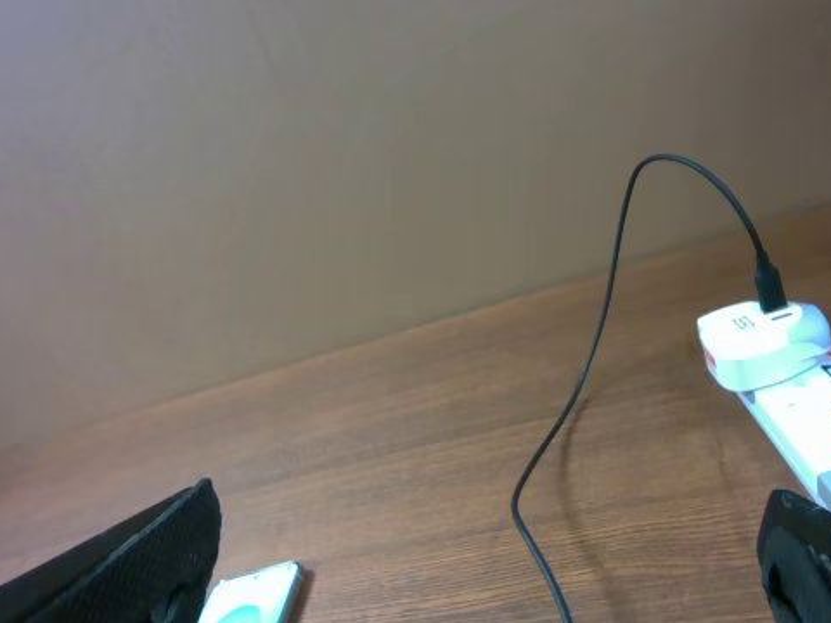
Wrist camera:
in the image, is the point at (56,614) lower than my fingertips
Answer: Yes.
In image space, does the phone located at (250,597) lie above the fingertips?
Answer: No.
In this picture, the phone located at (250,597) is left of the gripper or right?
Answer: It's left for the phone located at (250,597).
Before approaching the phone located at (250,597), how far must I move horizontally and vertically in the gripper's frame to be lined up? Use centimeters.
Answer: Move the gripper 15 cm to the left and 24 cm down.
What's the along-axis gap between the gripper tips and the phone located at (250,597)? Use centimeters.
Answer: The phone located at (250,597): 17 cm.
